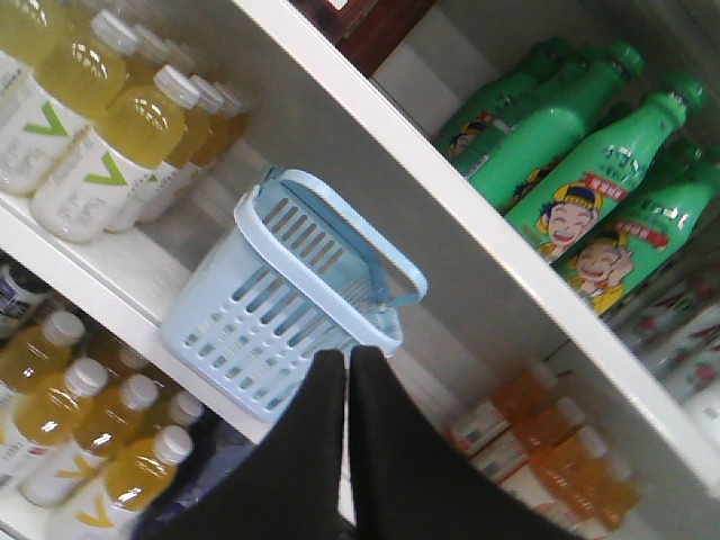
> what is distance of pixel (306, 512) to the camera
0.062 meters.
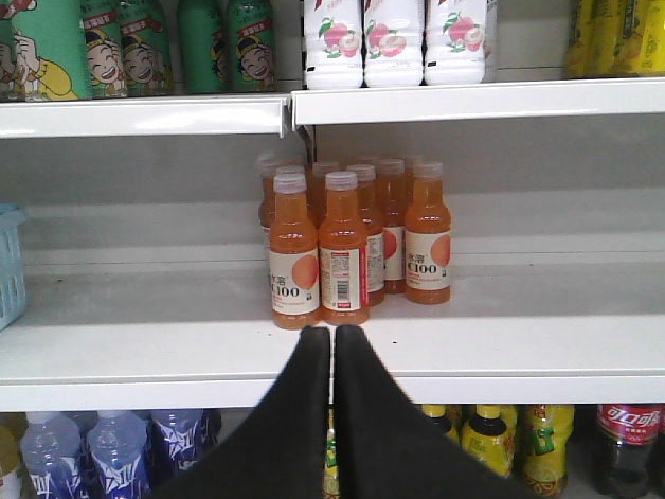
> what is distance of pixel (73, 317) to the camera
0.735 meters.
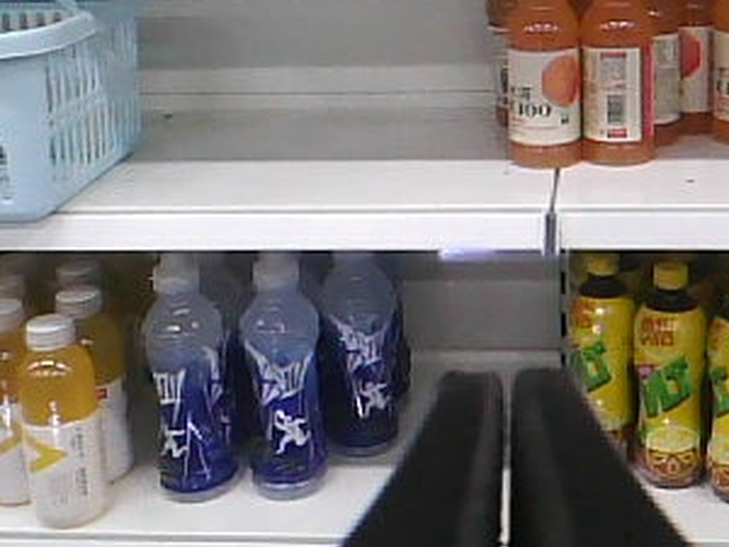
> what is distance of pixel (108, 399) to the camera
1.137 meters.
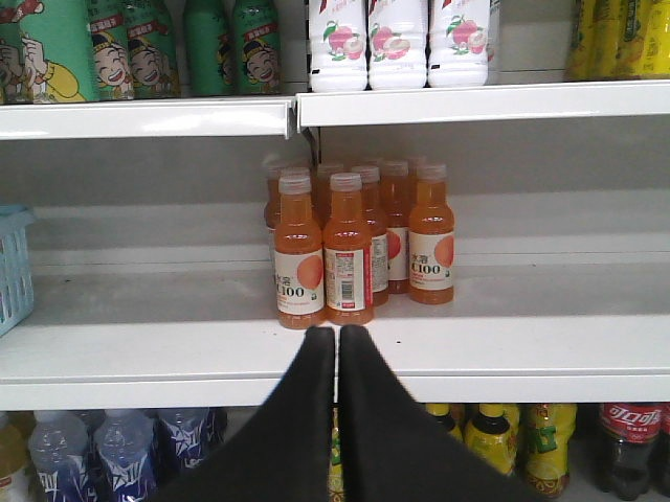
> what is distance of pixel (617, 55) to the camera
0.642 meters.
